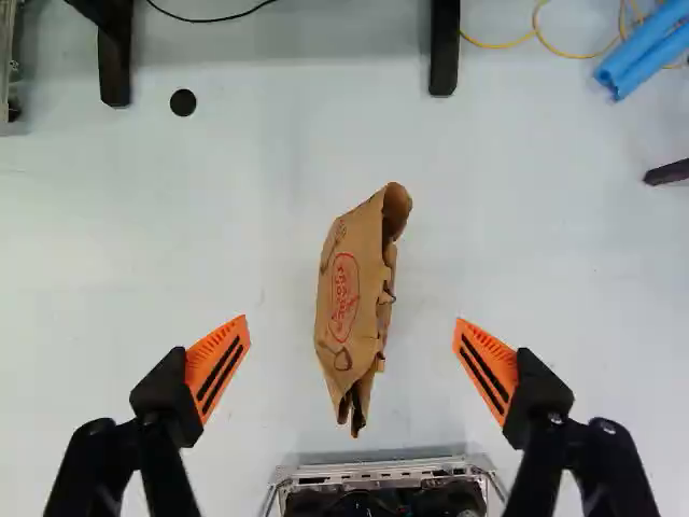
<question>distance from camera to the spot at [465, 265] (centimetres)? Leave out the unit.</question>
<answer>69.9</answer>
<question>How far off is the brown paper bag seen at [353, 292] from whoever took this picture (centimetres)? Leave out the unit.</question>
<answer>45.1</answer>
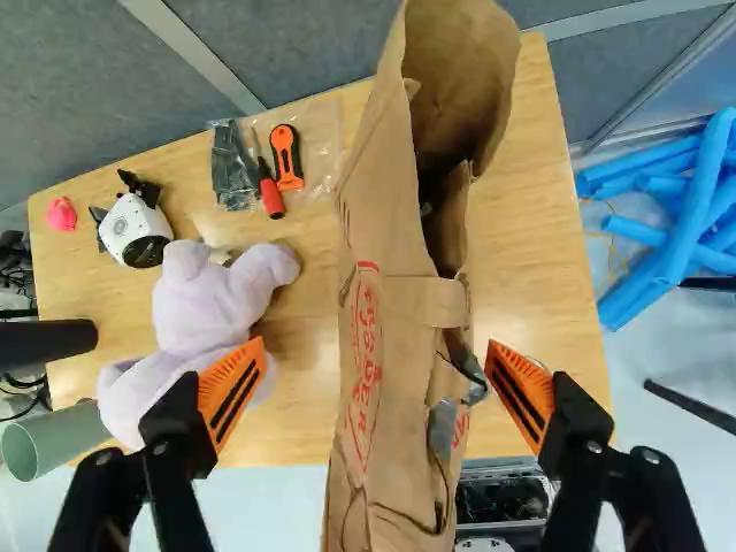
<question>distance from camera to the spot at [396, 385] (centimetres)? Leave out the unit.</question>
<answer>12.9</answer>
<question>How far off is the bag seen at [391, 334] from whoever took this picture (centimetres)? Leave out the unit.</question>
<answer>13.4</answer>
